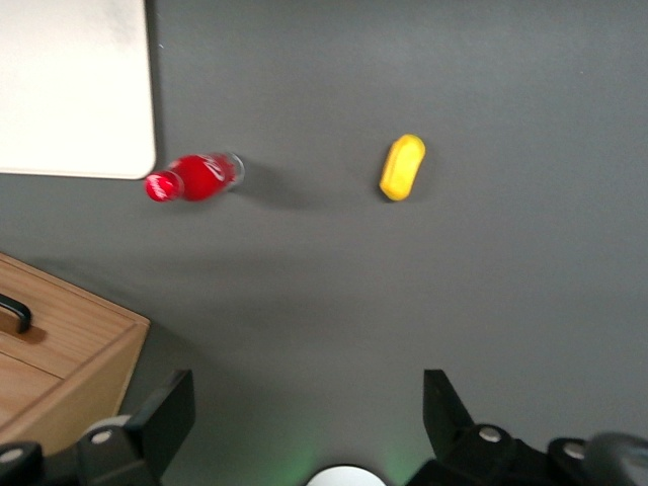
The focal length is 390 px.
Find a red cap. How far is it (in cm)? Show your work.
Position in the image: (163, 186)
Edge pixels: (145, 186), (182, 186)
Span in pixels = 182 - 145 = 37 px
Physical span ≈ 3.2 cm
Depth = focal length * physical span / span in pixels = 390 * 3.2 / 37 = 33.7 cm
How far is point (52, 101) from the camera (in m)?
0.517
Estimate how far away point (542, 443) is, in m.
0.617
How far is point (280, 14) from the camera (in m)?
0.475
